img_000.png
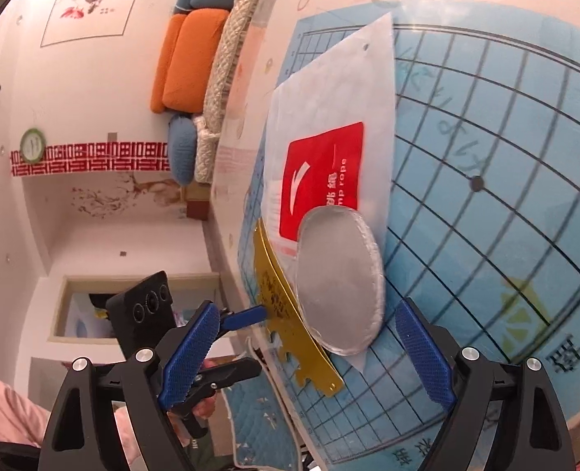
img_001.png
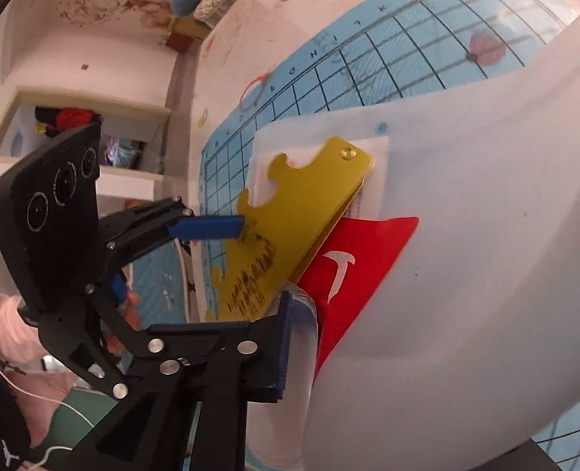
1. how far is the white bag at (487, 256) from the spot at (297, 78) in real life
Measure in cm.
18.0 cm.
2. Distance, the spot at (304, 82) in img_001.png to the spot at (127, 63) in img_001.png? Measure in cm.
303.7 cm.
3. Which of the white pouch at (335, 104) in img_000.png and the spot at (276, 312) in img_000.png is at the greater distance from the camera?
The spot at (276, 312) in img_000.png.
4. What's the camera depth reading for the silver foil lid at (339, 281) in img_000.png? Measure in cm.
14.6 cm.
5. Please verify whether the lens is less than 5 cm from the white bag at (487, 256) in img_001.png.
No.
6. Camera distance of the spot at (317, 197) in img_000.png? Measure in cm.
18.3 cm.
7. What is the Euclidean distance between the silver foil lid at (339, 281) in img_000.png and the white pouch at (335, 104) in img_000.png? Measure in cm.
12.1 cm.
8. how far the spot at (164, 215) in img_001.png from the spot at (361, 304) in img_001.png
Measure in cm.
12.6 cm.
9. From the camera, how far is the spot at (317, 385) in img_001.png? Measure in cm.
13.8 cm.
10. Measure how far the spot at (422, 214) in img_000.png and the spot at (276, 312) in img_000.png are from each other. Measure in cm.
17.8 cm.
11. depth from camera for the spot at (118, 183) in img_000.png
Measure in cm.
273.3 cm.
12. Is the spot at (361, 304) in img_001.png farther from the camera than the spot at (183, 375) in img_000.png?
Yes.
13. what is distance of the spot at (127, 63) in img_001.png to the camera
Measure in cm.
185.2 cm.
